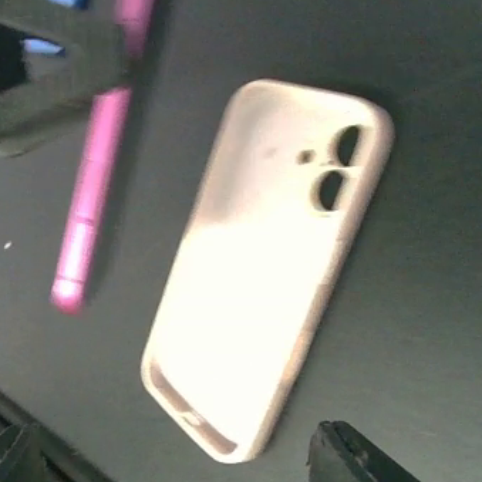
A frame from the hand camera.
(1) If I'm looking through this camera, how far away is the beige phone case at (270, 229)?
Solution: Around 22.8cm.
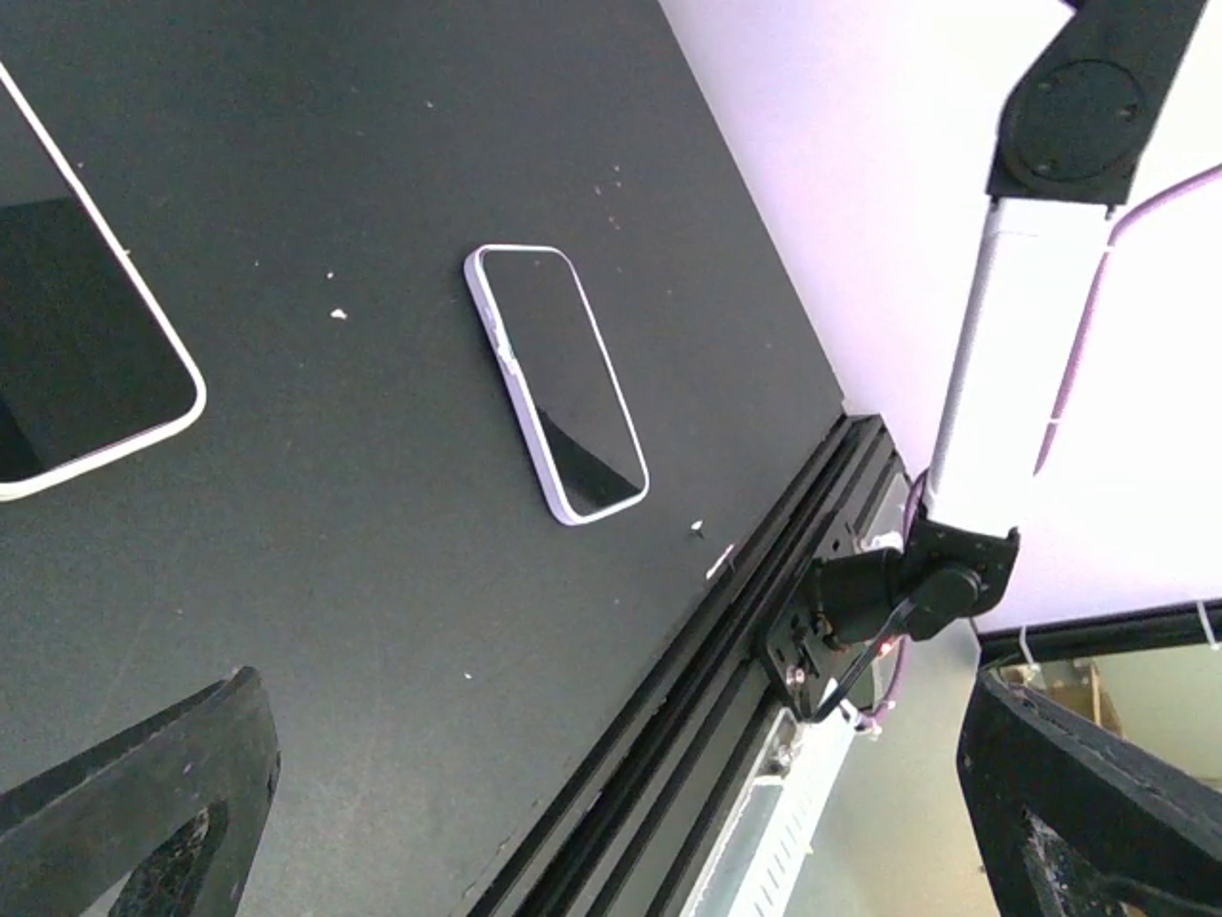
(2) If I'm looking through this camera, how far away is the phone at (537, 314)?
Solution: Around 39.8cm.
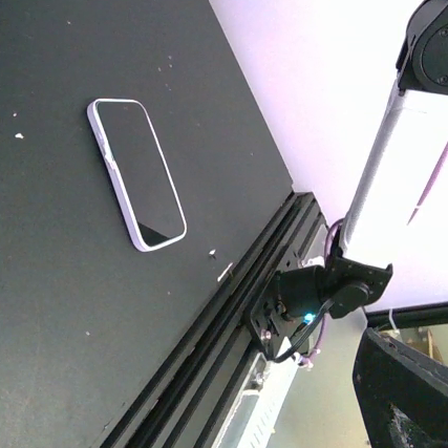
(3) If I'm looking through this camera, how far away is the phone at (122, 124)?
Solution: Around 40.2cm.
